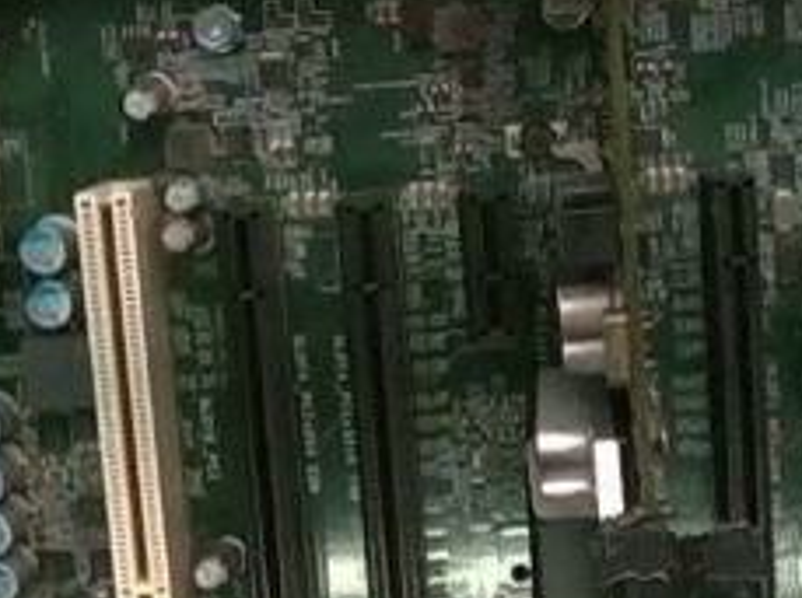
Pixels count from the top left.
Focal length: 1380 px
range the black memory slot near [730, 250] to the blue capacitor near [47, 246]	0.114 meters.
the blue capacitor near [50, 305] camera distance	0.228 meters.
